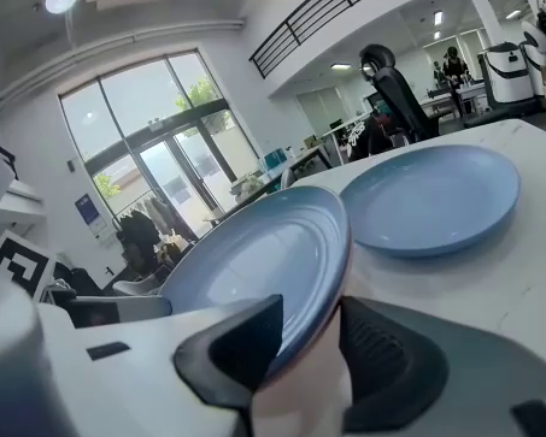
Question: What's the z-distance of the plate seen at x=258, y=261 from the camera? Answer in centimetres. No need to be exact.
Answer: 18 cm

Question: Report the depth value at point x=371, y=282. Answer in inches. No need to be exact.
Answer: 6 in

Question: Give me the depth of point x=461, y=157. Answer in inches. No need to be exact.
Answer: 7 in

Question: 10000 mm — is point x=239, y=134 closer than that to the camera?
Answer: yes

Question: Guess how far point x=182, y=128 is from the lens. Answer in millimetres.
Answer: 3825 mm

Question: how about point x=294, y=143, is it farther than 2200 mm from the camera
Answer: yes

